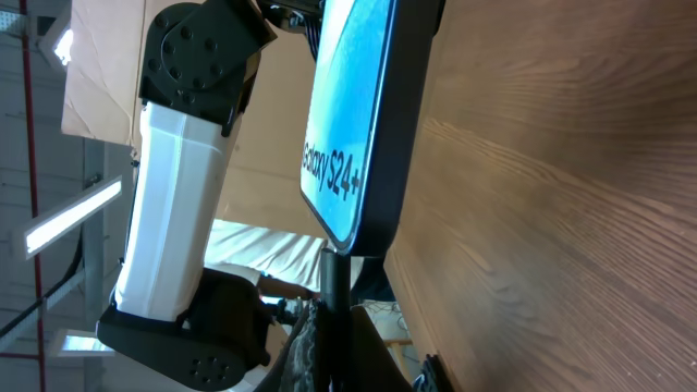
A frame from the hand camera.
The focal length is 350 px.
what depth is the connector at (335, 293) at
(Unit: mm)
91
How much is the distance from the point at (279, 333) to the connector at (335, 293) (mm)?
310
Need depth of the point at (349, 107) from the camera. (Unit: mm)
71
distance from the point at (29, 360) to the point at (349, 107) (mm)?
5377
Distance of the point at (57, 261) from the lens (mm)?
3669
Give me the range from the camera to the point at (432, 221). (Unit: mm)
724
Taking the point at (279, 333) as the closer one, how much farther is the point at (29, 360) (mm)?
3429
